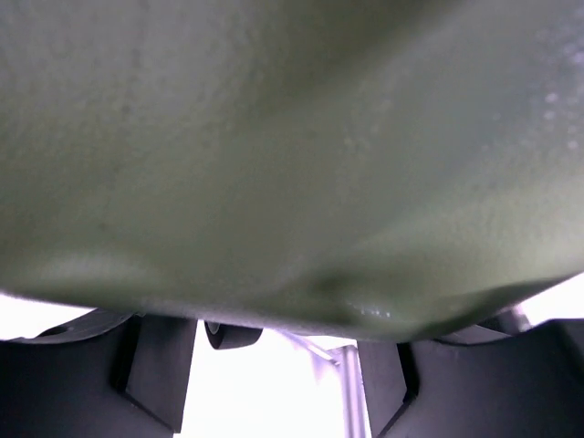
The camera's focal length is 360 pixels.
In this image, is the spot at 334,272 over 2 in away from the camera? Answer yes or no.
yes
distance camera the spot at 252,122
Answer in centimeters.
Its depth is about 7.0 cm.
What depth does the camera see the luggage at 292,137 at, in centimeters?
Close to 7.2 cm.
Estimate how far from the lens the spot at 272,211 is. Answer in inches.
Maybe 2.9 in.
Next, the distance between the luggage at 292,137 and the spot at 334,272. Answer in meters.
0.030 m
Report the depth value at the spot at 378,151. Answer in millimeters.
It's about 71 mm away.
